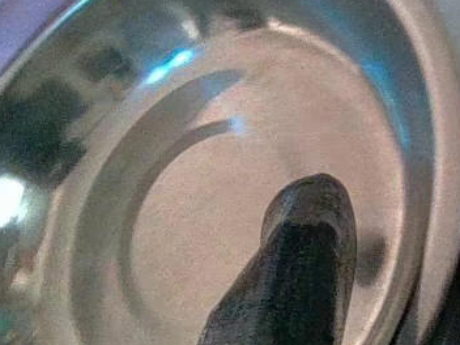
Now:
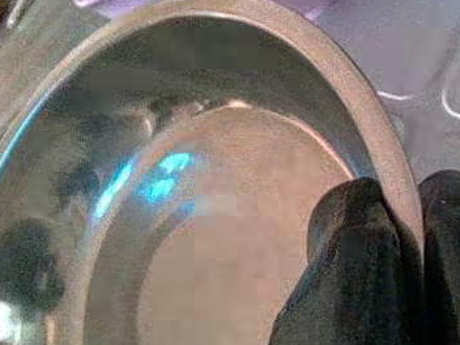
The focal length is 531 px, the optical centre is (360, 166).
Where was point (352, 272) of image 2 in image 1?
on the gripper
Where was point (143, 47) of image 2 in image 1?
out of view
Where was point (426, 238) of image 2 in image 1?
on the gripper
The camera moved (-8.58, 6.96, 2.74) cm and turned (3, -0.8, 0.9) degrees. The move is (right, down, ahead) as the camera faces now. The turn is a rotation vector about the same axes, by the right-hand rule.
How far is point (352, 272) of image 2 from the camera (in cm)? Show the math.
Match in image 1: it moves with the camera, so can't triangulate
Estimated depth ≈ 6.7 cm
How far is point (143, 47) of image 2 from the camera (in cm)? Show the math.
Match in image 1: out of view, so can't triangulate
Estimated depth ≈ 14.0 cm
